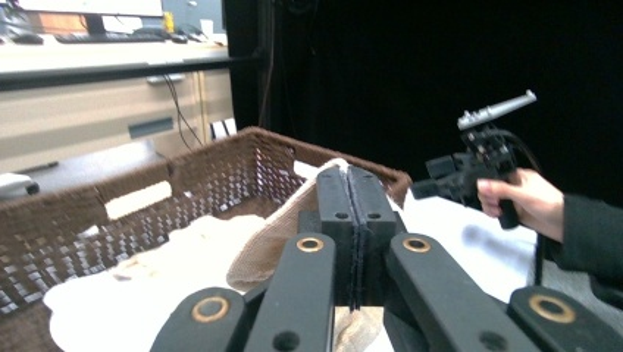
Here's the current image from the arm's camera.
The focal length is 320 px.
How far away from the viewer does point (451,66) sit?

It's 116.2 cm away.

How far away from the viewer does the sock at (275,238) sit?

It's 16.6 cm away.

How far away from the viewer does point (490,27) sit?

It's 103.8 cm away.

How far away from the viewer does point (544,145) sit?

It's 104.1 cm away.

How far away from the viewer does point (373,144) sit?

It's 151.2 cm away.

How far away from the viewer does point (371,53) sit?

It's 137.6 cm away.

